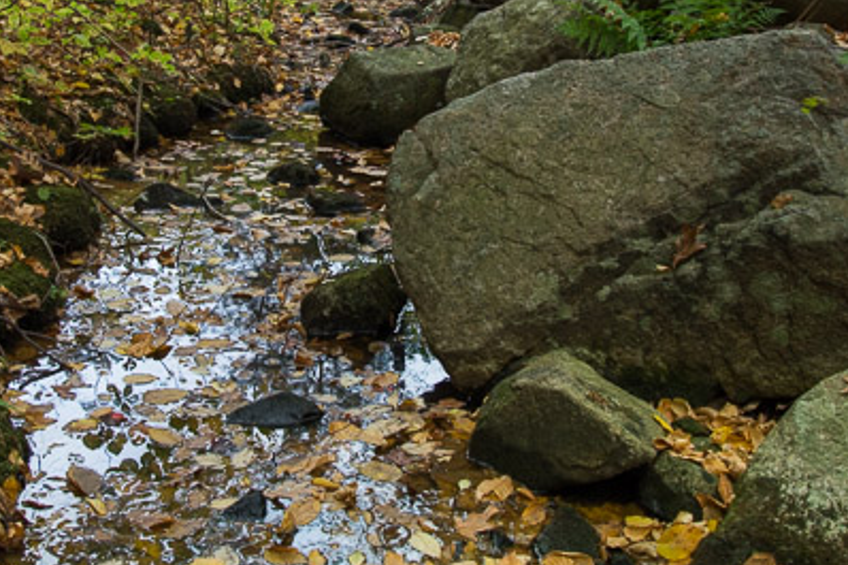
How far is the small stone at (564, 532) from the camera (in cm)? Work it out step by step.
Endpoints: (533, 543), (601, 543)
Real span ≈ 25.8 cm
Span in the image = 601 - 533 = 68 px
Focal length ≈ 960 px
Depth = focal length · real span / span in the image = 960 · 25.8 / 68 = 364.2 cm
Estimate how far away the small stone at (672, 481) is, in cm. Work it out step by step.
Endpoints: (637, 485), (715, 485)
Real span ≈ 30.0 cm
Span in the image = 715 - 637 = 78 px
Depth = focal length · real span / span in the image = 960 · 30.0 / 78 = 369.2 cm
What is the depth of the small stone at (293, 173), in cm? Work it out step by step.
Endpoints: (269, 171), (319, 181)
Real span ≈ 39.4 cm
Span in the image = √((319 - 269)² + (181 - 171)²) = 51 px
Depth = focal length · real span / span in the image = 960 · 39.4 / 51 = 741.6 cm
